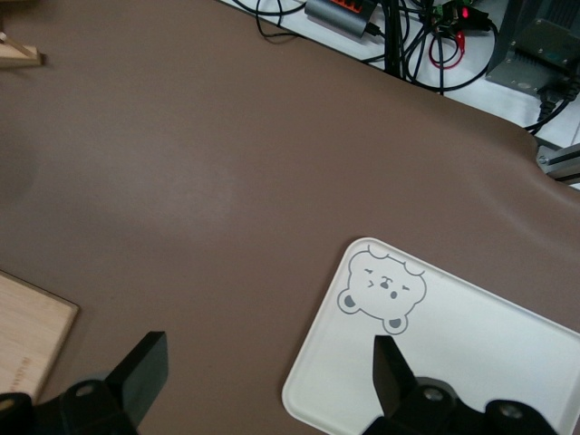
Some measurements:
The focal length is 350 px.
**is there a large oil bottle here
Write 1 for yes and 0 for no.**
0

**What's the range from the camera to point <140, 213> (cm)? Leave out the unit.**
50

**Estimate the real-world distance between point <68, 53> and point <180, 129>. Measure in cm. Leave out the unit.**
20

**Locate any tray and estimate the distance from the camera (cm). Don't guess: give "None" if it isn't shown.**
<453, 345>, 49 cm

